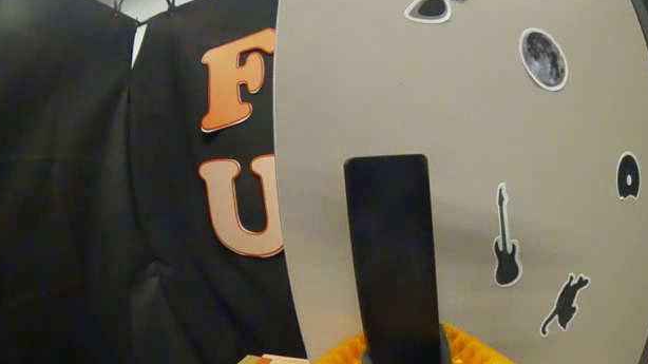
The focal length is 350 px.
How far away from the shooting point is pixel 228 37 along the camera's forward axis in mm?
774

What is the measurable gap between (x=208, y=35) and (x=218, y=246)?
23.80 inches

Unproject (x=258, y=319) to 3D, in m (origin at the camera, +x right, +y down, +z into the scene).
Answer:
(-0.177, 0.370, 0.769)

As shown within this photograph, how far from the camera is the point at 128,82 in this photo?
0.918m

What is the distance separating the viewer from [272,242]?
737mm

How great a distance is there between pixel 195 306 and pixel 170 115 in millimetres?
568

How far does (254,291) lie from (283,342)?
0.156m

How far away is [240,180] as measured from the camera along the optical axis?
76.3 centimetres

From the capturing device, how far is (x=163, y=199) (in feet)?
2.822

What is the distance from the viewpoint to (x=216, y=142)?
786mm

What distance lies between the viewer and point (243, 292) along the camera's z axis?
0.779 meters

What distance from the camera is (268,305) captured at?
0.753 m

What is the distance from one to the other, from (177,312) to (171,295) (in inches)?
2.27

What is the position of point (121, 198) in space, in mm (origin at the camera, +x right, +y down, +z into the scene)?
(-578, 50, 853)

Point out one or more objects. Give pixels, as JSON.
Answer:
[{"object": "black vertical handle", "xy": [389, 245]}, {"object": "grey shoe cabinet door", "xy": [385, 55]}]
